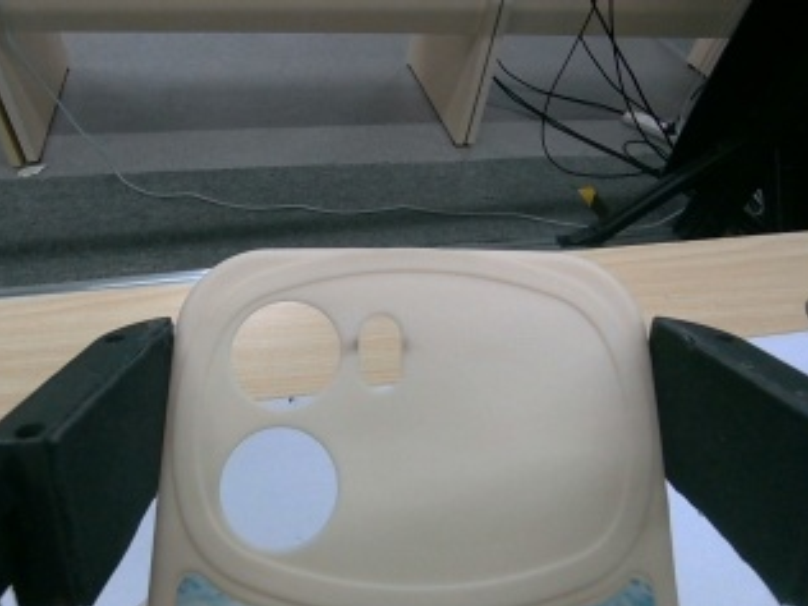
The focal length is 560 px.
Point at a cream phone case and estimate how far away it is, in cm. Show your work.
Pixel: (435, 484)
Opposite edges: (167, 432), (655, 432)
Size in the image = 655 - 167 = 488 px
Actual size: about 8.0 cm
Depth = focal length * actual size / size in the image = 560 * 8.0 / 488 = 9.2 cm
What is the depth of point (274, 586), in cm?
8.5
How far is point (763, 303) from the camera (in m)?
0.353
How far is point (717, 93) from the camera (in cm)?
113.9
